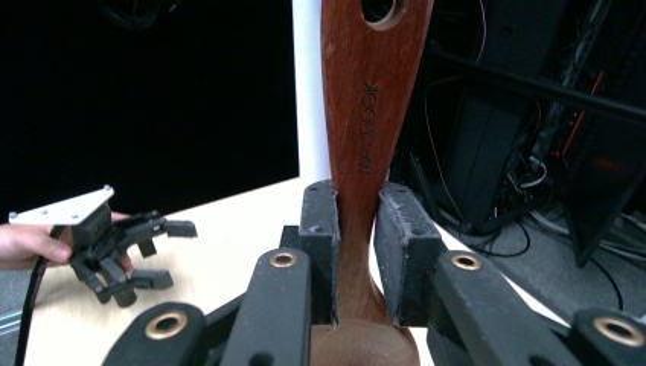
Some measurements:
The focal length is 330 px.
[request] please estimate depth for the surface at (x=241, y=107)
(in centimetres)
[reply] 108.8
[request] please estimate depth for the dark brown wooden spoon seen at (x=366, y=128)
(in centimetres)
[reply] 7.9
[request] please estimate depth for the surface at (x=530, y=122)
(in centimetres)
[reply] 130.8
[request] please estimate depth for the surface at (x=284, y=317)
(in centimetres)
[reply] 5.3
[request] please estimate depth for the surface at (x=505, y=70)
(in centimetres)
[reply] 102.1
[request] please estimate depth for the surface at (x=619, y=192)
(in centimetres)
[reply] 109.3
